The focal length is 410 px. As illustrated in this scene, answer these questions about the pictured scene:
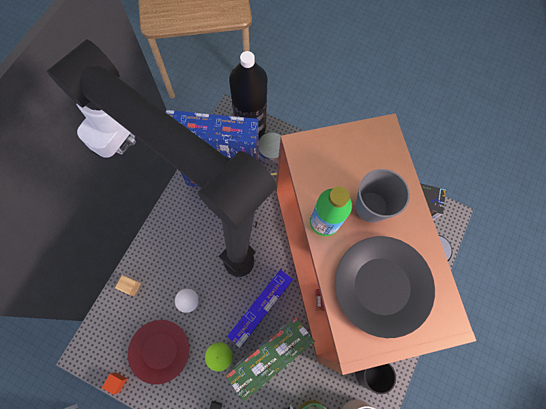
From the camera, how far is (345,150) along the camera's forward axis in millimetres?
808

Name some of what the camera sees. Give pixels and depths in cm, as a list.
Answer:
- block (114, 383): 92.3 cm
- can (269, 147): 111.4 cm
- plate (158, 352): 98.0 cm

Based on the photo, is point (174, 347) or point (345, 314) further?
point (174, 347)

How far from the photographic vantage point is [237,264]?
3.032 feet

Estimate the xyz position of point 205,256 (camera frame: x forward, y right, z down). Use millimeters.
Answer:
(1056, -172, 134)

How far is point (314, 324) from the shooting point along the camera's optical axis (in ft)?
3.27

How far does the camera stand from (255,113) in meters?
1.02

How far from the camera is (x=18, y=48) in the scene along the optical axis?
0.84 m

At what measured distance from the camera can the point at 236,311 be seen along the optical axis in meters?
1.02

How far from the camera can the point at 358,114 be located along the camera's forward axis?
2.04m

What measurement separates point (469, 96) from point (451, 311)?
1703 millimetres

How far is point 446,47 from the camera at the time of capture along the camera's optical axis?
2.18m

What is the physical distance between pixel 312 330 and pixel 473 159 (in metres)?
1.43

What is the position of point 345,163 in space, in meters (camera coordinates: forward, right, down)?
(0.800, 0.140, -0.080)

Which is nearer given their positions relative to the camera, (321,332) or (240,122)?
(240,122)

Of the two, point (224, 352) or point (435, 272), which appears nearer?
point (435, 272)

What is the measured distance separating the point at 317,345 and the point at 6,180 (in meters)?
0.83

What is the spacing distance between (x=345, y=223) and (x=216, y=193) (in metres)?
0.40
